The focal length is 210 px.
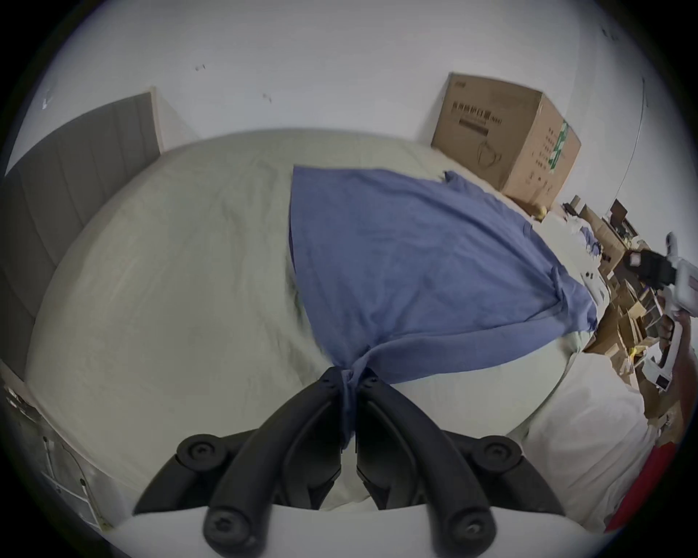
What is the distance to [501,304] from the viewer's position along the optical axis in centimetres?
22.9

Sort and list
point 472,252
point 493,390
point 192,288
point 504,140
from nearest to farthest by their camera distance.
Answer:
point 493,390, point 192,288, point 472,252, point 504,140

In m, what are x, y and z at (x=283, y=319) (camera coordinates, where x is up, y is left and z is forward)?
(-0.038, 0.063, 0.188)

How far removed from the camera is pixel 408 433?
53mm

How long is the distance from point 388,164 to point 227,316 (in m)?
0.559

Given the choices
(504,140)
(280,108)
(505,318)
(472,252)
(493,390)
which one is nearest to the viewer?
(493,390)

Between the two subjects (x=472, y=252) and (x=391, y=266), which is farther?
(x=472, y=252)

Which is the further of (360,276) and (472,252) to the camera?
(472,252)

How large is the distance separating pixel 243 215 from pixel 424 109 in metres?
1.164

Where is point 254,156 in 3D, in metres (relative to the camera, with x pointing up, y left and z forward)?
(0.343, 0.263, 0.469)

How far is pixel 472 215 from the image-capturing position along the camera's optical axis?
355 millimetres

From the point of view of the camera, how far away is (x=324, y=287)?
0.215m

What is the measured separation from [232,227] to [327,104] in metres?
0.913

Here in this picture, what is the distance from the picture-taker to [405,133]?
0.941m

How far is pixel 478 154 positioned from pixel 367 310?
973 millimetres

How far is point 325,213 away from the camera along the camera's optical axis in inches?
11.78

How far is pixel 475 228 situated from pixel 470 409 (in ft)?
1.030

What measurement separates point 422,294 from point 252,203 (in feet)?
0.972

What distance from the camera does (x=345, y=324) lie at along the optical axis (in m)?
0.190

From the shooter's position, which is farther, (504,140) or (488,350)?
(504,140)

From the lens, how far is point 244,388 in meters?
0.141

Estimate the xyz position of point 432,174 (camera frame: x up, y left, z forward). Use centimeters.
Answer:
(32.0, -25.2, 54.4)

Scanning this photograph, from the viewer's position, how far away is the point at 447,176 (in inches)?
20.32
